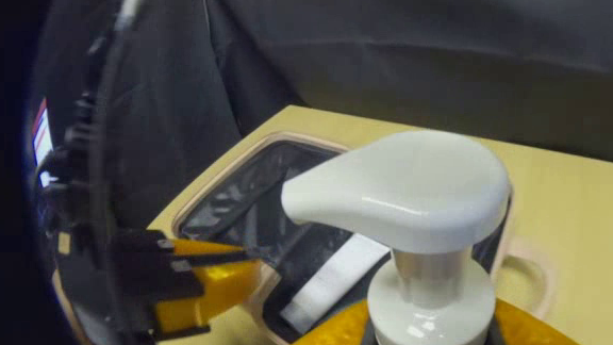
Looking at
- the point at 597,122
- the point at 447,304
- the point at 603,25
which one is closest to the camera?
the point at 447,304

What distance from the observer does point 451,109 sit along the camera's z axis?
0.617 m

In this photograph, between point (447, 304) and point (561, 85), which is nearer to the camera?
point (447, 304)

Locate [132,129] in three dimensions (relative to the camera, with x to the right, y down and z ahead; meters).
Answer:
(-0.472, -0.122, 0.833)

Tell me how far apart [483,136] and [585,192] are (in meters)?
0.249

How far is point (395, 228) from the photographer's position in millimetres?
70

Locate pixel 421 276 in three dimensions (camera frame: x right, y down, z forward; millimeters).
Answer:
(28, 31, 83)

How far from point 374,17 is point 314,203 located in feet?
1.946

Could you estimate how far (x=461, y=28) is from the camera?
1.672 feet

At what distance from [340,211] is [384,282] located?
0.155 ft

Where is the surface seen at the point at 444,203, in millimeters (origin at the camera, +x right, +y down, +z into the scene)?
(27, 7, 65)

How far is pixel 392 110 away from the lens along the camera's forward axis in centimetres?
69.4

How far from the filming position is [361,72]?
2.174 ft

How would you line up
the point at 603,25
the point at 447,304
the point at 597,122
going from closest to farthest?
the point at 447,304 < the point at 603,25 < the point at 597,122

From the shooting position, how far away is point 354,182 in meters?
0.077

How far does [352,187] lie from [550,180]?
20.73 inches

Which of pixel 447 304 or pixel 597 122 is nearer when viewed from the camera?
pixel 447 304

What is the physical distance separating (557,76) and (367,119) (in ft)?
1.246

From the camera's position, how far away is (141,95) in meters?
0.812

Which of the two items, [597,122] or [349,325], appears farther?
[597,122]

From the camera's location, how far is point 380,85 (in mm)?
667

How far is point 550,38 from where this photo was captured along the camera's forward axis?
421 mm

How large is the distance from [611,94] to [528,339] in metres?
0.580
